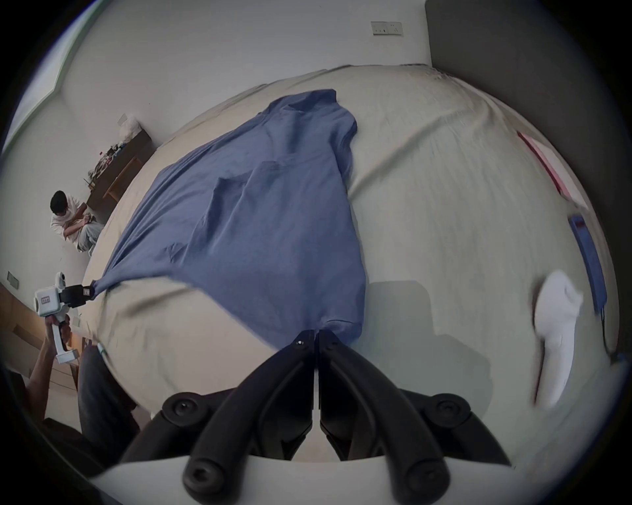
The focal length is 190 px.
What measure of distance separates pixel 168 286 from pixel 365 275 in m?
0.248

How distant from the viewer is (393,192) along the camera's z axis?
187 mm

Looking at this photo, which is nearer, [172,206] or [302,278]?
[302,278]

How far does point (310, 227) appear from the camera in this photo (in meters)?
0.183

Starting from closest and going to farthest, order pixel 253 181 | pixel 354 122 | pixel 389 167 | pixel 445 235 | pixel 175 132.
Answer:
pixel 445 235, pixel 389 167, pixel 253 181, pixel 354 122, pixel 175 132

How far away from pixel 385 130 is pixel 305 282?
0.272m

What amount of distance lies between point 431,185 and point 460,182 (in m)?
0.042

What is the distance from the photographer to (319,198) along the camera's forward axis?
0.199 metres

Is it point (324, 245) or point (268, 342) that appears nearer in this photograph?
point (268, 342)

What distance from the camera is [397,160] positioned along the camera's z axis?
20.9 centimetres

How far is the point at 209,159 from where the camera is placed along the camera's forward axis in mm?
348

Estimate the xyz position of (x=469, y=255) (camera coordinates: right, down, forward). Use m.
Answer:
(0.141, 0.003, 0.134)

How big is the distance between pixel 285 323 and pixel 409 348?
102mm

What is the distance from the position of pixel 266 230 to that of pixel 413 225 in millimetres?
151

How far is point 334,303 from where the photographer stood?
0.469ft

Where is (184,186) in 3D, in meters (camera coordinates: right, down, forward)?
(-0.277, -0.141, 0.316)

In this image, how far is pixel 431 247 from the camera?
14.9 cm

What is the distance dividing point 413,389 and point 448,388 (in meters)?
0.030

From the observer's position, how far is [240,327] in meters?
0.156

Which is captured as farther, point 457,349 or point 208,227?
point 208,227

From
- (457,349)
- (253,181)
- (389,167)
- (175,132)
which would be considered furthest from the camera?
(175,132)

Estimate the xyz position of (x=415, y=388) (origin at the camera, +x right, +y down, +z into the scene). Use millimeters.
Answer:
(75, 101, 103)

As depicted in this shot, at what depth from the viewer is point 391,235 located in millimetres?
164
